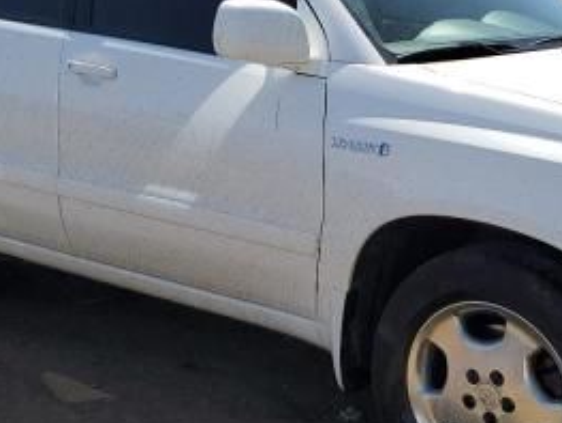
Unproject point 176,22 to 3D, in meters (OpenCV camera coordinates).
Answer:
(-0.35, -0.64, 3.92)

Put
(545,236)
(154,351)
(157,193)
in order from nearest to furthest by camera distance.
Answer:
(545,236) → (157,193) → (154,351)

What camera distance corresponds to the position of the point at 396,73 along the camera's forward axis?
11.0ft

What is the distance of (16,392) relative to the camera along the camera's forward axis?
14.4ft

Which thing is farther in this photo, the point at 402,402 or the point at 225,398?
the point at 225,398

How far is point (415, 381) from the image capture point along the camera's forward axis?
11.0ft

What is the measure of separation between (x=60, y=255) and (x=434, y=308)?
68.2 inches

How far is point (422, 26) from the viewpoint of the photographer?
12.1 feet

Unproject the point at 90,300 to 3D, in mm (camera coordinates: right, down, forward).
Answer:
(-878, 411, 5387)

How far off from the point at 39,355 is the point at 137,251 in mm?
950

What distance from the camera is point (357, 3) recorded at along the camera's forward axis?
3.62 meters

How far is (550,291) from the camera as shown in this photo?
9.83ft

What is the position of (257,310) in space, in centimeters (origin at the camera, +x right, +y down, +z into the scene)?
(-8, 33, 378)

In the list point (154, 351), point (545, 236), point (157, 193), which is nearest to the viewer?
point (545, 236)

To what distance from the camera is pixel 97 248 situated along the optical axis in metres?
4.21

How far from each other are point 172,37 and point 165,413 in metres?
1.34

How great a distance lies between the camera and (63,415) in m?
4.18

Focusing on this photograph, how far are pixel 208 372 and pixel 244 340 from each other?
1.17 feet

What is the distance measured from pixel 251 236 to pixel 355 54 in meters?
0.67

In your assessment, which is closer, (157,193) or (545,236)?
(545,236)

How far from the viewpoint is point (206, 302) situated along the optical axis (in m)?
3.94

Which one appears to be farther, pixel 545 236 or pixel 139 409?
pixel 139 409

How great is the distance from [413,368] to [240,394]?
112cm
